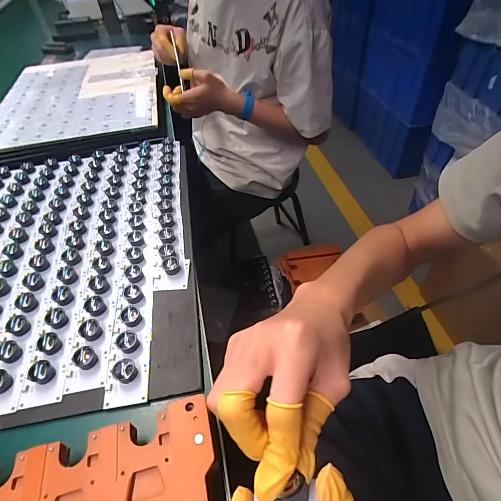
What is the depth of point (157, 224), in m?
0.547
